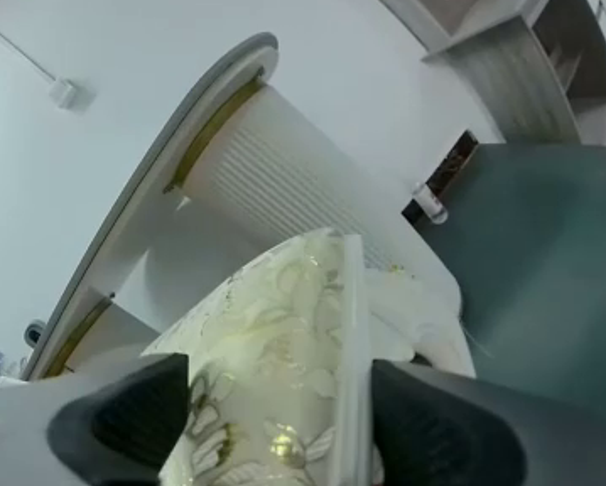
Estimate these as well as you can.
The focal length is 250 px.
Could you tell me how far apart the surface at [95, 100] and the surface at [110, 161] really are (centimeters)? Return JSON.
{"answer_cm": 22.9}
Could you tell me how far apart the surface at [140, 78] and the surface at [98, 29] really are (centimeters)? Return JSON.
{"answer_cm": 24.2}
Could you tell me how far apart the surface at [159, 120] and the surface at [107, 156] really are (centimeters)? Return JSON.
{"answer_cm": 29.0}
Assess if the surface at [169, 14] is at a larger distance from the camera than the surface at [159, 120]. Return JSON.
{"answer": false}
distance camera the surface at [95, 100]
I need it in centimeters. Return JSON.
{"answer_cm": 63.5}
